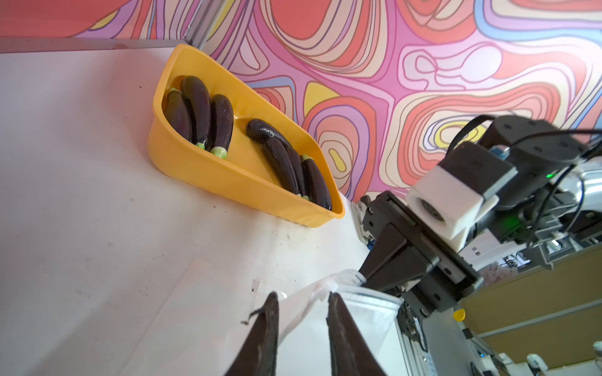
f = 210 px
Which is more close to camera, the spot at pixel (365,134) or the spot at pixel (168,169)? Answer in JSON. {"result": "spot at pixel (168,169)"}
Which is more close to camera, the spot at pixel (120,349) or the spot at pixel (549,44)? Answer in JSON. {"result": "spot at pixel (120,349)"}
Which is more close to camera, the spot at pixel (157,108) or the spot at pixel (293,138)? Answer in JSON. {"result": "spot at pixel (157,108)"}
How far is it from the spot at pixel (168,169) over to the spot at pixel (549,44) (inches)? Answer in JSON. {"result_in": 33.8}
Range to the spot at pixel (402,157) (inches)? Answer in JSON. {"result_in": 26.8}
